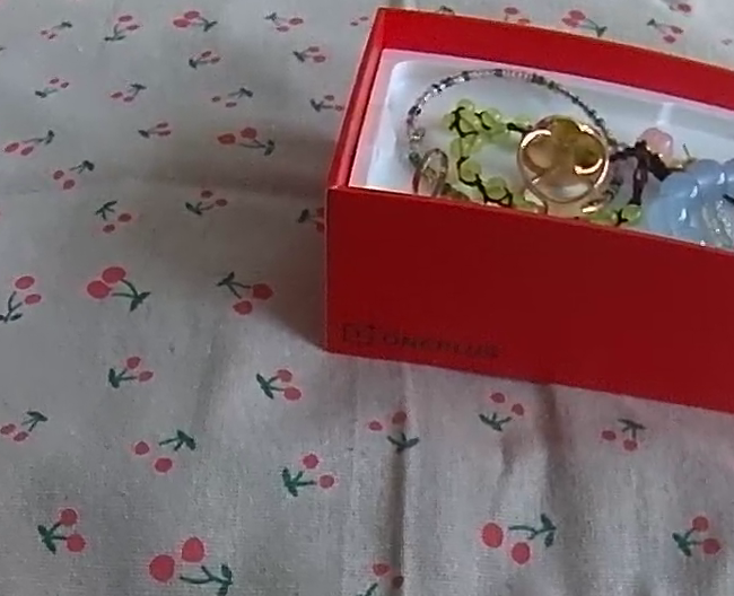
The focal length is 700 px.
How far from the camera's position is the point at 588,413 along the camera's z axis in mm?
214

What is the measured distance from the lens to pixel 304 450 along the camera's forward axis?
199mm

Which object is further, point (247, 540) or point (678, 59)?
point (678, 59)

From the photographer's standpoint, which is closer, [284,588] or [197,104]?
[284,588]

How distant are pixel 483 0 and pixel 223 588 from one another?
0.27 m

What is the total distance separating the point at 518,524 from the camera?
0.19m

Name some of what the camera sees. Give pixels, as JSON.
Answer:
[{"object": "green beaded strand", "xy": [478, 132]}]

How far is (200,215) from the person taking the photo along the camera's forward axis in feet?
0.83

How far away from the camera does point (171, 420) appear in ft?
0.66

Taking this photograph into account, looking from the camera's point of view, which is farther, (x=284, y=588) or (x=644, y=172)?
(x=644, y=172)

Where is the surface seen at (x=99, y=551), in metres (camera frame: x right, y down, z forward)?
(-0.063, 0.057, 0.179)

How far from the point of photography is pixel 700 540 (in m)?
0.19

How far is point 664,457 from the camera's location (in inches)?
8.06

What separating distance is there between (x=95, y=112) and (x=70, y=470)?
15.3 centimetres

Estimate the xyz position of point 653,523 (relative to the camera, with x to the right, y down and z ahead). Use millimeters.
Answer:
(72, 54, 192)

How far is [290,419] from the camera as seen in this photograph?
0.674 feet

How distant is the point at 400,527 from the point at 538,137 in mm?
110

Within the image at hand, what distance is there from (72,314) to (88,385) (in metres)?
0.03
